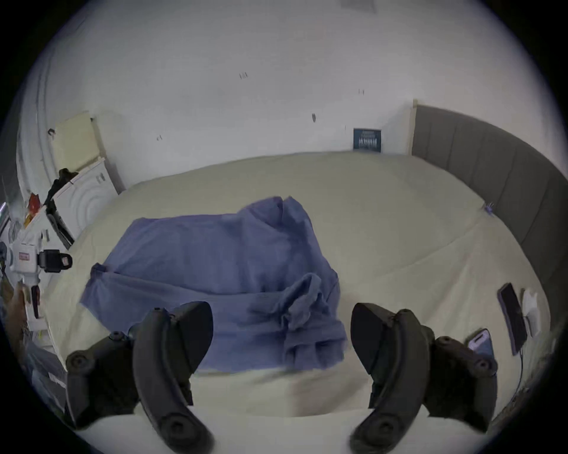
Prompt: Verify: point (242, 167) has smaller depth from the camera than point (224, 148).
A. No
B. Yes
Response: B

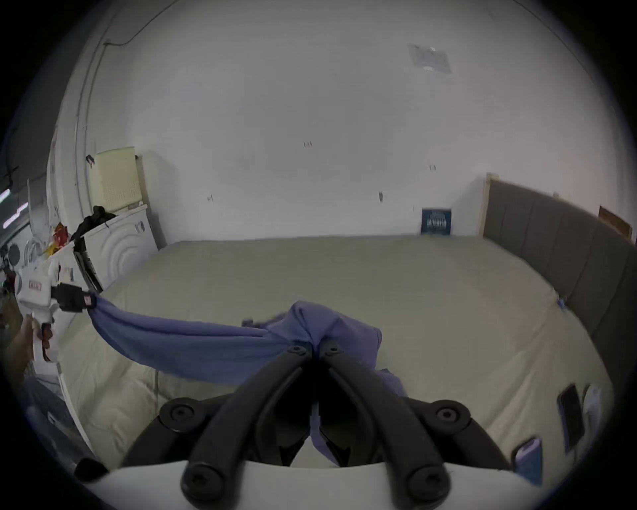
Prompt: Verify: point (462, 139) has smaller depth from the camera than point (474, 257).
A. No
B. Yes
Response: A

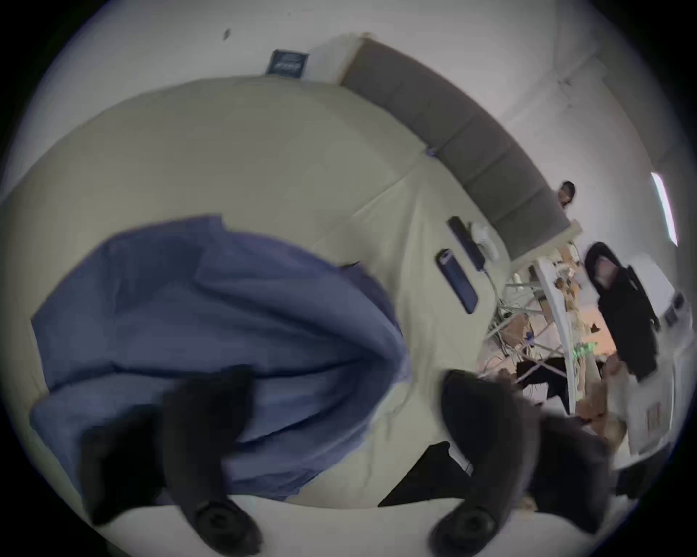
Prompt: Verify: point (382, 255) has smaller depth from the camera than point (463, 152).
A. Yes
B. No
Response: A

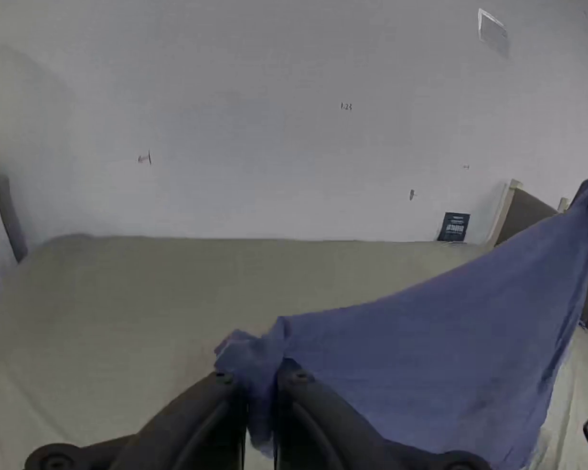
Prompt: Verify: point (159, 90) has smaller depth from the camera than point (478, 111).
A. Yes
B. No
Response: A

